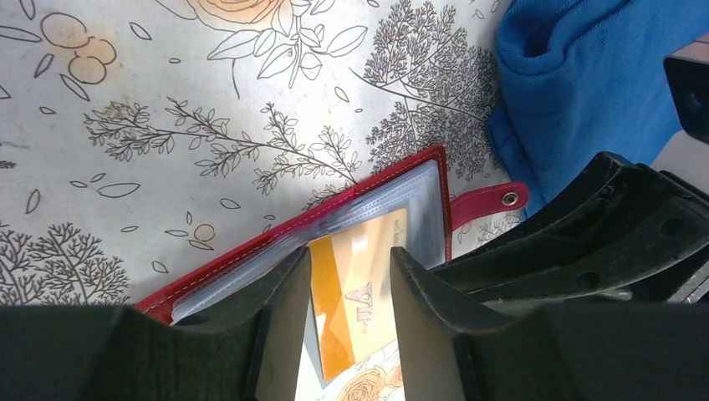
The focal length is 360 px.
<question>From the viewpoint of the camera, is the tan-yellow credit card at pixel x=350, y=254 to the right or left of the blue cloth at pixel x=582, y=49?
1. left
2. right</question>
<answer>1</answer>
<question>Image-space vertical direction needed to move the blue cloth at pixel x=582, y=49 onto the tan-yellow credit card at pixel x=350, y=254: up or down?
1. up
2. down</question>
<answer>2</answer>
